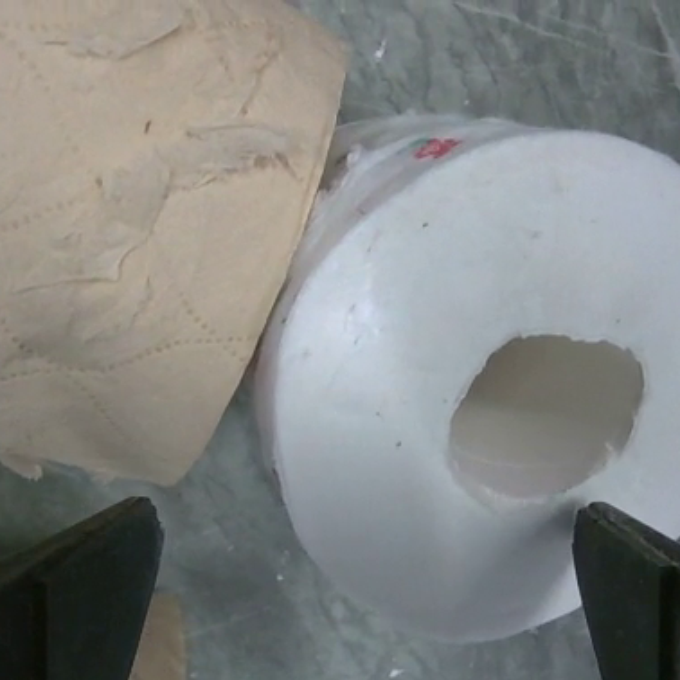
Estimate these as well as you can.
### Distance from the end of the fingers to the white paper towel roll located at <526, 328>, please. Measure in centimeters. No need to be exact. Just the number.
5

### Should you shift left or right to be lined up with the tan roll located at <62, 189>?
left

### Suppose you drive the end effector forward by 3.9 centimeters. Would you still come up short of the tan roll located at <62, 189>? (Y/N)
N.

